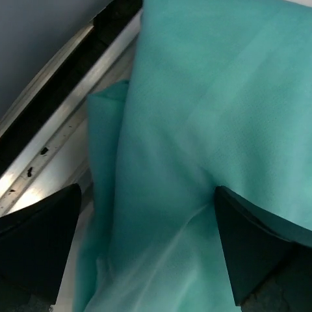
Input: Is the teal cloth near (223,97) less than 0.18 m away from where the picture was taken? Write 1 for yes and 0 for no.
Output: 1
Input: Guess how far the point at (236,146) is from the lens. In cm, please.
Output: 13.9
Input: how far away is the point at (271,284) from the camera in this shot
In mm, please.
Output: 73
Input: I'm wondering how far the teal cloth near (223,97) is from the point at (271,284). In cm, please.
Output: 9.2
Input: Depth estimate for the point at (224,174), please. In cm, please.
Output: 14.0
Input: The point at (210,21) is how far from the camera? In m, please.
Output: 0.132
